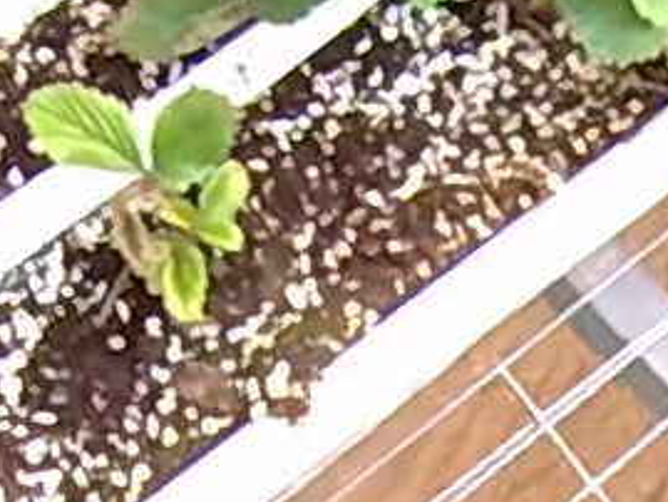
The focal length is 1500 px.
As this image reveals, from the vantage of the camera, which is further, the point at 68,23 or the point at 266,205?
the point at 68,23

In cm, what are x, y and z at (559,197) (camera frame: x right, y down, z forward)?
(7.3, -1.7, 49.8)

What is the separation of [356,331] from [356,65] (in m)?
0.112

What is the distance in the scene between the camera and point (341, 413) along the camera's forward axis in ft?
1.531

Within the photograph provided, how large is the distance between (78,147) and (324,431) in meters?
0.116

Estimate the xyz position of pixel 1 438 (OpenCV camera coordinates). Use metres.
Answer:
(-0.104, 0.059, 0.464)

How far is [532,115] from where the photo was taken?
1.731ft

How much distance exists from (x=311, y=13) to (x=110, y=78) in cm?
8.0

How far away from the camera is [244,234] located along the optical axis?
492 mm

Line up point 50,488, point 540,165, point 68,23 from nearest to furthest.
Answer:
point 50,488 < point 540,165 < point 68,23

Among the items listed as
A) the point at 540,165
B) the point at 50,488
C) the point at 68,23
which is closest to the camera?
the point at 50,488

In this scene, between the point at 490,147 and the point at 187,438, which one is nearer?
the point at 187,438

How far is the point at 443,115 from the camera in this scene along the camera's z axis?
0.532 m

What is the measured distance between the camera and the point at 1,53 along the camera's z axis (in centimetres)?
56.3

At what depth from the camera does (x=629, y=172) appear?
1.630 ft

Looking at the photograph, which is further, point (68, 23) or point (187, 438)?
point (68, 23)

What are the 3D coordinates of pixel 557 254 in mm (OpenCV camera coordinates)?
(72, 1, 495)

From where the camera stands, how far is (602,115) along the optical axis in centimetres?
52.2

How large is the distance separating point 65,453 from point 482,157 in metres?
0.177

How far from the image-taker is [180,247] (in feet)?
1.546

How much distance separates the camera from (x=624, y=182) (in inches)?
19.56

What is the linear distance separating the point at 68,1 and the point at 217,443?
0.677ft

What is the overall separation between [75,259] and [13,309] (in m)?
0.027
